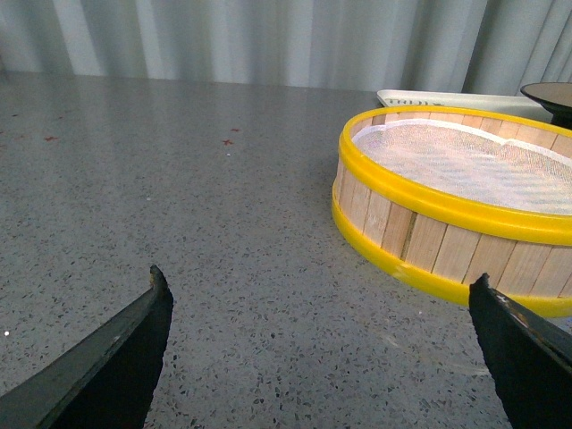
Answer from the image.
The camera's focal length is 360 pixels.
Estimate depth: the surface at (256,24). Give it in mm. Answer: ~678 mm.
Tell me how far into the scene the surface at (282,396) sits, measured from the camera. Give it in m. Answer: ~0.164 m.
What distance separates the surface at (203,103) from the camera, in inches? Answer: ~23.5 in.
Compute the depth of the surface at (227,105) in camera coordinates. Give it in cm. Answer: ~58.6 cm.
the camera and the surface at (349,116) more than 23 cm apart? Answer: Yes.
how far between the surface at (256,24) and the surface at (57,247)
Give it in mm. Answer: ~591 mm.
